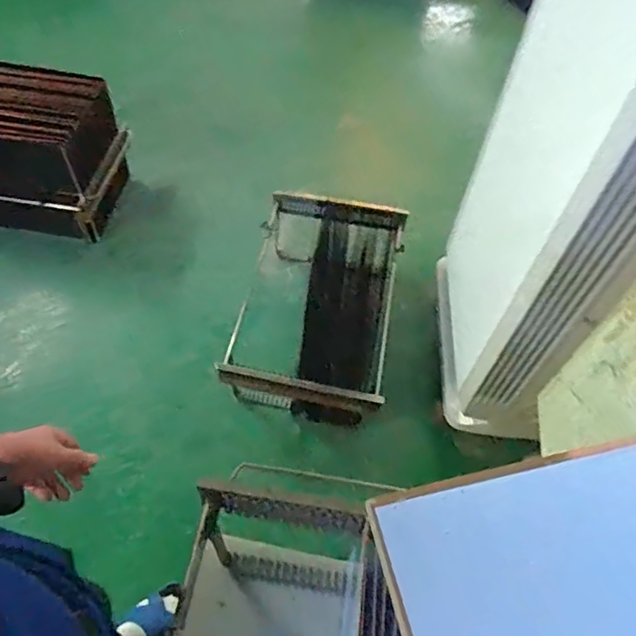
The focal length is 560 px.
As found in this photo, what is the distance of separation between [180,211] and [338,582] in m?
1.560

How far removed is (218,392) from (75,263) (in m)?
0.728

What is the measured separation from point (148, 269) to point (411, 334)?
958 mm

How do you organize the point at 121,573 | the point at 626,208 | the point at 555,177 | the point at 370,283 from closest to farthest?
1. the point at 626,208
2. the point at 121,573
3. the point at 555,177
4. the point at 370,283

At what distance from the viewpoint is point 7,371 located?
1668 millimetres

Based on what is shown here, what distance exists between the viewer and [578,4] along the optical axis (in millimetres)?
1324

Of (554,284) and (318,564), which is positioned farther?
(554,284)

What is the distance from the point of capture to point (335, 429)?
5.508 feet

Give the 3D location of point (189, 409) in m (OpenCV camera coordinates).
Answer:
(-0.382, 0.270, 1.667)

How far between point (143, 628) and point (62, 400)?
0.692 metres

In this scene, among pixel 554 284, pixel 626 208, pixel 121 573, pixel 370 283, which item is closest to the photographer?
pixel 626 208

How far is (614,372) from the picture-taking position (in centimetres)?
58.9

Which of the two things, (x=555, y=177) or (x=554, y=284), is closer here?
(x=554, y=284)

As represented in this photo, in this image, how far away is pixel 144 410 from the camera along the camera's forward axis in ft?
5.472

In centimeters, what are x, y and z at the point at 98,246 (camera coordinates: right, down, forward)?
(-79.2, -25.7, 198.1)

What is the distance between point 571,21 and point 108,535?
175.0cm

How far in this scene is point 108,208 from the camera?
6.509 ft

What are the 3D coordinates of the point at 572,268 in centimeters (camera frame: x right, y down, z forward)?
(44.4, -8.8, 101.6)

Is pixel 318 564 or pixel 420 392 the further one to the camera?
pixel 420 392

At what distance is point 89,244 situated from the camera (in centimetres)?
198.4

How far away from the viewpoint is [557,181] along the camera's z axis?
1.635 metres

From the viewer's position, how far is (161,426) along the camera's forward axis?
1644mm

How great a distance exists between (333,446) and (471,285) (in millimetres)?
682
